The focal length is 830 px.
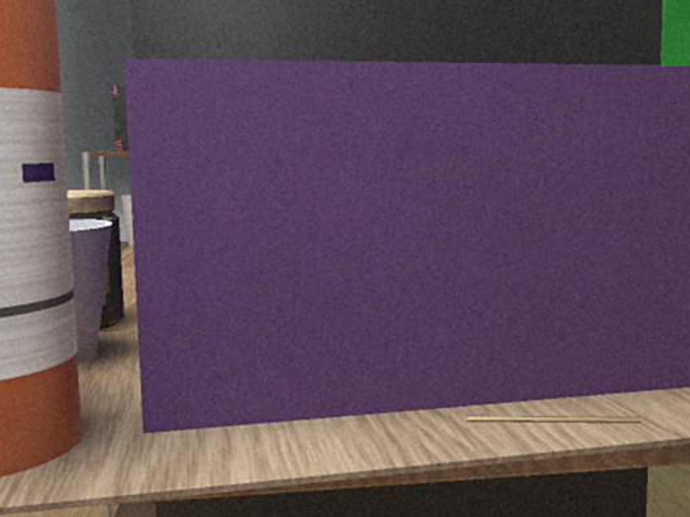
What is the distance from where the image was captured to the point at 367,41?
131.6 cm

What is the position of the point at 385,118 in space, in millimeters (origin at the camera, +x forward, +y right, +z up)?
(391, 19, 66)

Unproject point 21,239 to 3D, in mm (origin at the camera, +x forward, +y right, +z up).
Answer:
(342, -129, 8)

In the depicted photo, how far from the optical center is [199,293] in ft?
1.27

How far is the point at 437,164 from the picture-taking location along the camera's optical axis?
0.40 meters

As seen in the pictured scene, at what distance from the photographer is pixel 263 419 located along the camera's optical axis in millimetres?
401

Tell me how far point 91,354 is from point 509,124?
0.30m

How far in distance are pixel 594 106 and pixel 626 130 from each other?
2.1cm

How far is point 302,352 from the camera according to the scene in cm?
40.0

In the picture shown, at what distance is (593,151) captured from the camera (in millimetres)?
411

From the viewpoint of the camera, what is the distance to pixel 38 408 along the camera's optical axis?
0.35 meters

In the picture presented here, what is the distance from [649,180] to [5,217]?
302 millimetres

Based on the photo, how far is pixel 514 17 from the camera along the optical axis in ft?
4.37

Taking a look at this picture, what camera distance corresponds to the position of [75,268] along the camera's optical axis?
0.50 meters

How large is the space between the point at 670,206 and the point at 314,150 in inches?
7.39

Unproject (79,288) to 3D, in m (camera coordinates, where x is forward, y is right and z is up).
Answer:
(0.509, -0.158, -0.018)
